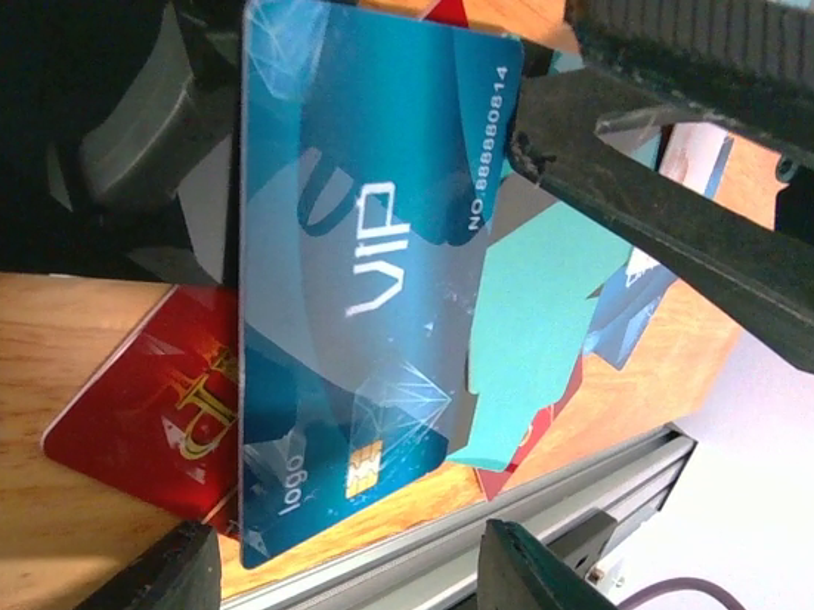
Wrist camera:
If you nudge a selection box from the blue VIP card seen at [374, 114] to the red card seen at [151, 427] on this image using arrow keys, do you press left or right?
Options: left | right
left
Reading the photo row by row from the top, which of the blue VIP card seen at [374, 114] or the red card seen at [151, 427] would you reach first?
Options: the blue VIP card | the red card
the blue VIP card
After a horizontal flip of the image, would the red card seen at [151, 427] sit on the right side of the blue VIP card seen at [374, 114]?
Options: no | yes
yes
Which of the red card seen at [151, 427] or the blue VIP card seen at [374, 114] leaves more empty space between itself and the top of the image?
Options: the blue VIP card | the red card
the red card
